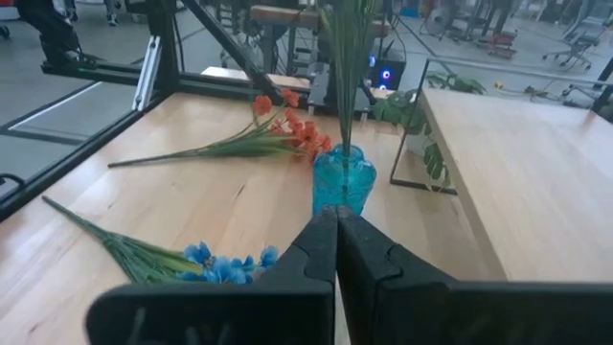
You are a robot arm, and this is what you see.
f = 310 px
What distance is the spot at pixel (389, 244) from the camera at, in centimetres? 7.6 centimetres
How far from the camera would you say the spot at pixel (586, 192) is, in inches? 8.4 inches
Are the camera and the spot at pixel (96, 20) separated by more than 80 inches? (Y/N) Y
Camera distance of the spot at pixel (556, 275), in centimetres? 14.8 centimetres
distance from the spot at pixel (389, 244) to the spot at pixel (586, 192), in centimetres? 22.0 centimetres
